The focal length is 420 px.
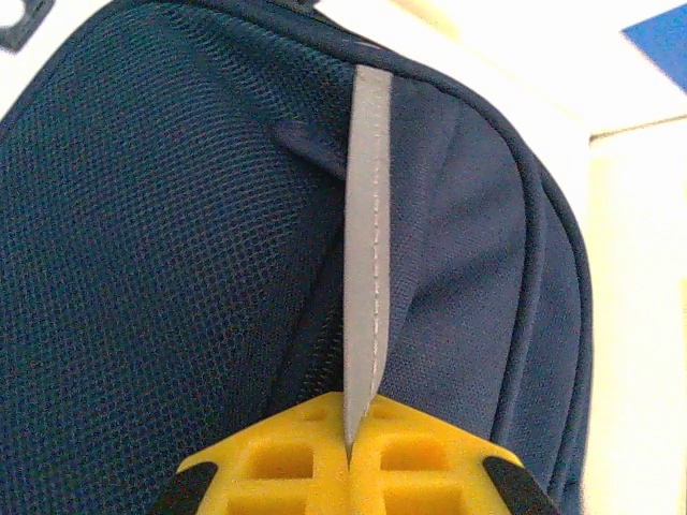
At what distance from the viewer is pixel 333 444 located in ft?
0.22

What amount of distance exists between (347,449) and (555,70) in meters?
0.62

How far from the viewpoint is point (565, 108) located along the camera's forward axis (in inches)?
25.57

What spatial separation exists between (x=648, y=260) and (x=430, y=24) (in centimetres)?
50.3

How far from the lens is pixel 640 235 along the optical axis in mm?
673

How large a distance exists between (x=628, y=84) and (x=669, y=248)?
0.26 metres

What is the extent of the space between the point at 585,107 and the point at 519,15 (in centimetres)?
26.5

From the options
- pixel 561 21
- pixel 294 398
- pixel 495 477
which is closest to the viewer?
pixel 495 477

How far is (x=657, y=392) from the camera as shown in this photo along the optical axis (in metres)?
0.63

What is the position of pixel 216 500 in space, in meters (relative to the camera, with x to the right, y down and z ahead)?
(-0.017, 0.032, 0.055)

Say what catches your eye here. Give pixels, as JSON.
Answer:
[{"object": "grey strip", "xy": [367, 247]}]

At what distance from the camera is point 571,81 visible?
57.2 centimetres

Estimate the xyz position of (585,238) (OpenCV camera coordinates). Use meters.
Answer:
(0.426, -0.032, 0.740)

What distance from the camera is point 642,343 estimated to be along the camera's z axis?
2.141ft

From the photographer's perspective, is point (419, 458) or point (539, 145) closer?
point (419, 458)

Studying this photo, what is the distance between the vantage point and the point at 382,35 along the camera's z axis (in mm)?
433

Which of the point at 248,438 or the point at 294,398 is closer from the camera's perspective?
the point at 248,438

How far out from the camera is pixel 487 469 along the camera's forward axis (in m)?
0.06
